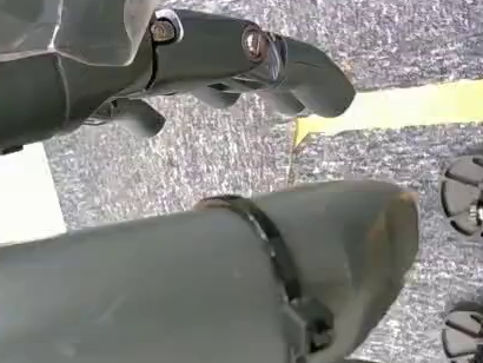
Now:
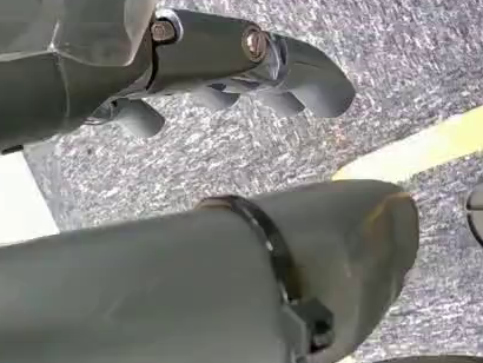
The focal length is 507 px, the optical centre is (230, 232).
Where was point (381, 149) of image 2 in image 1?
[382, 91]
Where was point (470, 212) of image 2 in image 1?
[446, 180]
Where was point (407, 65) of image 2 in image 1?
[437, 11]
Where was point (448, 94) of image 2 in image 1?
[467, 56]
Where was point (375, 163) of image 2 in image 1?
[371, 104]
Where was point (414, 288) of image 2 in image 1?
hidden
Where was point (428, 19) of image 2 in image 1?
out of view
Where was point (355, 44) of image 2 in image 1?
out of view
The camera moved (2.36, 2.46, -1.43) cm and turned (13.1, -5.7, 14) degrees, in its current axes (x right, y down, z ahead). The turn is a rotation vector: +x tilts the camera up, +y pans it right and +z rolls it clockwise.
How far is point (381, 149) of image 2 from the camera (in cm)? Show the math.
Match in image 1: (382, 91)
Lens distortion: small
With the camera's turn undone = (382, 91) rotated by (-13.1, 5.7, -14) degrees = (406, 169)
Disparity in x = 406 - 381 = 25 px
Pixels from centre = 406 - 230 = 176 px
Depth = (focal length * move right - pixels from centre * move ahead) / disparity = (507 * 2.36 - 176 * (-1.43)) / 25 = (1196.52 - (-251.68)) / 25 = 1448.2 / 25 = 57.9 cm
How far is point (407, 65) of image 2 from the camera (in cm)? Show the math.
Match in image 1: (437, 11)
Lens distortion: small
With the camera's turn undone = (437, 11) rotated by (-13.1, 5.7, -14) degrees = (434, 85)
Disparity in x = 434 - 407 = 27 px
Pixels from centre = 434 - 230 = 204 px
Depth = (focal length * move right - pixels from centre * move ahead) / disparity = (507 * 2.36 - 204 * (-1.43)) / 27 = (1196.52 - (-291.72)) / 27 = 1488.24 / 27 = 55.1 cm
